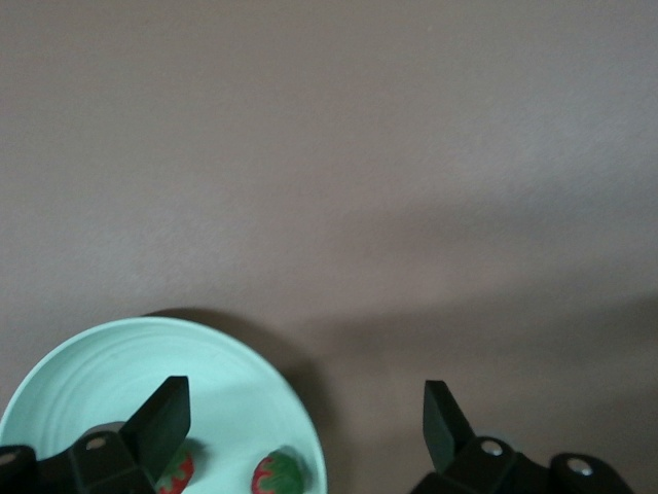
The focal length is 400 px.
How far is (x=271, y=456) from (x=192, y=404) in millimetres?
59

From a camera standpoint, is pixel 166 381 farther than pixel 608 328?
No

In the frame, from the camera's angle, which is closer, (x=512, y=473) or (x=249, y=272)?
(x=512, y=473)

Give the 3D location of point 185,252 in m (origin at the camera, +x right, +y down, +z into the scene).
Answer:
(-0.092, 0.001, 0.249)

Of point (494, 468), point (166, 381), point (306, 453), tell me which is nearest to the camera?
point (494, 468)

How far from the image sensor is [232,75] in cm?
24.4

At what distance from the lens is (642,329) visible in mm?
242

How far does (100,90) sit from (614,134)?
0.32m

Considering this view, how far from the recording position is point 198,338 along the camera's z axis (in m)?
0.24

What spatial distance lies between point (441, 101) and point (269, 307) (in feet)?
0.54

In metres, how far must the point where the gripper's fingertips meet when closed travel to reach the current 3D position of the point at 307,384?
0.09

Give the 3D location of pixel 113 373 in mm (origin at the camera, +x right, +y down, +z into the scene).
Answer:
(-138, 76, 249)

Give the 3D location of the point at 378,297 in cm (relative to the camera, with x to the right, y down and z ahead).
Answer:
(2.9, 2.9, 24.6)

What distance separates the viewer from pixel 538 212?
24.1 cm

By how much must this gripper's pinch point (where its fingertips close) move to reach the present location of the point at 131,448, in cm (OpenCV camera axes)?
(-4.6, -0.7, -5.3)

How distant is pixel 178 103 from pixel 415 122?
0.15 meters

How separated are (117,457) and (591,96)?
0.948 feet

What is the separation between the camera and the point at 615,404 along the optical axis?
0.801 ft

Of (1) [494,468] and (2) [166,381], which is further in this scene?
(2) [166,381]

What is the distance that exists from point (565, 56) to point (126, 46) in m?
0.27

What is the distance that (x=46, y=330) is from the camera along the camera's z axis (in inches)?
10.04

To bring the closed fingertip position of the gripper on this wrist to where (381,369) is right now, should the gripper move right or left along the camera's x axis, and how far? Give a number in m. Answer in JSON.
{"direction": "right", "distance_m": 0.041}

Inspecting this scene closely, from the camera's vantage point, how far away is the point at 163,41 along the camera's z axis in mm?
244

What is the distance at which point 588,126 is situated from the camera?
0.24 meters

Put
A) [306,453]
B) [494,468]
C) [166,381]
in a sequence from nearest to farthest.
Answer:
[494,468], [166,381], [306,453]

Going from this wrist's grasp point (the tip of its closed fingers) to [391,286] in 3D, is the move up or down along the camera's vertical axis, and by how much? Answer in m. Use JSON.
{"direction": "up", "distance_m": 0.041}

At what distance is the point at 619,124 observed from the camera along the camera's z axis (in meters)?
0.24
